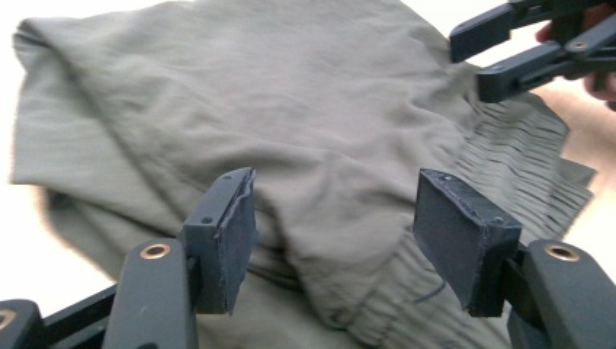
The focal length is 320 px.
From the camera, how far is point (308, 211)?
0.483 feet

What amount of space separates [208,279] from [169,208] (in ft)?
0.256

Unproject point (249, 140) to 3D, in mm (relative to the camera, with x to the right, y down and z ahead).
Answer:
(-30, -17, 160)

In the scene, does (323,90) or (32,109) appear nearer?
(32,109)

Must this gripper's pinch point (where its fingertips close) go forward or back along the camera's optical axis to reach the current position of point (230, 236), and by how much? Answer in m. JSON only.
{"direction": "back", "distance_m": 0.038}

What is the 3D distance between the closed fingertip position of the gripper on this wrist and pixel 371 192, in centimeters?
5.6

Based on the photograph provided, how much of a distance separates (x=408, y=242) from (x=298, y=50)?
0.519 feet

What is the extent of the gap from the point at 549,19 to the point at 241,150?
219 mm

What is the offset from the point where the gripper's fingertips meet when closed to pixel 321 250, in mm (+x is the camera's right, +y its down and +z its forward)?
(-4, 26, 23)

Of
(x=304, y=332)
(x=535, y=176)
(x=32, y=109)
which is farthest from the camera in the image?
(x=535, y=176)

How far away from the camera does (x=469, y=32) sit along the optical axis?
20.8cm

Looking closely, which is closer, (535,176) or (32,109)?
(32,109)

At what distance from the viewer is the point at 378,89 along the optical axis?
22.3 centimetres

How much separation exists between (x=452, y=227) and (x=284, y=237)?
72 mm

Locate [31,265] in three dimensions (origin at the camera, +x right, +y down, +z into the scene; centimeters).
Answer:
(-11.5, 3.8, 13.0)

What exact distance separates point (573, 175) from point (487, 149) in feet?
0.222

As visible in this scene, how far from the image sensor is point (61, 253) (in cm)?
13.5

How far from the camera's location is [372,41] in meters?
0.253

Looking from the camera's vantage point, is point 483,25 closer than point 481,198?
No

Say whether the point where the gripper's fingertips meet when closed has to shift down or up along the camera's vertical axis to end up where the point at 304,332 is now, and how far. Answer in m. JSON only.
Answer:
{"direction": "down", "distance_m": 0.052}

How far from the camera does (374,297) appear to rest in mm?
138

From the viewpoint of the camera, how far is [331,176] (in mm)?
163

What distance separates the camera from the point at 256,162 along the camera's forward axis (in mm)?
153

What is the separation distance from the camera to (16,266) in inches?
5.08

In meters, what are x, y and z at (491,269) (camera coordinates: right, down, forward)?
(0.041, 0.021, 0.069)

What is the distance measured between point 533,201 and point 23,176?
0.859 feet

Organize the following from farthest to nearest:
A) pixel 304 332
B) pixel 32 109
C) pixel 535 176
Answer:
1. pixel 535 176
2. pixel 32 109
3. pixel 304 332
